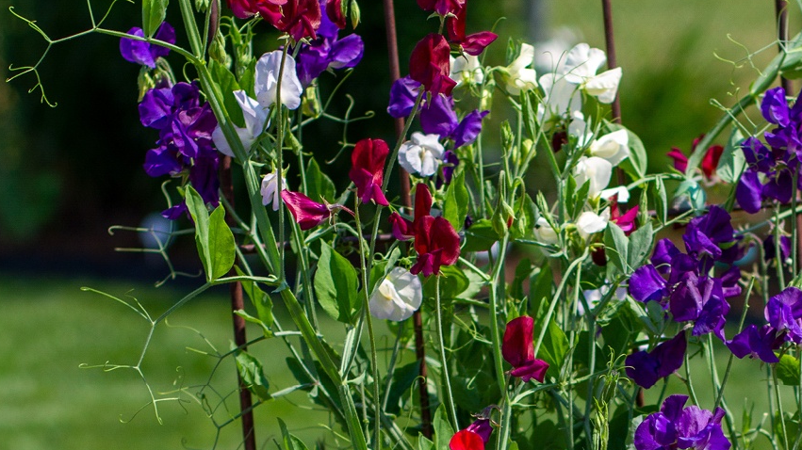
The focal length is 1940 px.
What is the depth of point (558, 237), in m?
1.31
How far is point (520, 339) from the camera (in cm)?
124.1
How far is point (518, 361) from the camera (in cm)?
125.0
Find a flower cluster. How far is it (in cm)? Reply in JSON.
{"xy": [793, 149], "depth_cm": 130.4}
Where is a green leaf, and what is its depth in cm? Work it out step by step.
Position in the image: (211, 236)
Edges: (190, 184), (224, 274)
Apparent size = sqrt((224 - 190)^2 + (274 - 184)^2) = 96 px
Real size ≈ 6.0 cm
Depth = focal length * real size / apparent size = 1940 * 6.0 / 96 = 121.2 cm
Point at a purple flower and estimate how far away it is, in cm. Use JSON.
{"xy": [787, 329], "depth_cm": 126.4}
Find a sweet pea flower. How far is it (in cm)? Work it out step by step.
Position in the image: (681, 431)
Edges: (636, 431), (726, 435)
Apparent size = sqrt((726 - 636)^2 + (435 - 431)^2) = 90 px
Real size ≈ 5.7 cm
Depth = focal length * real size / apparent size = 1940 * 5.7 / 90 = 122.9 cm
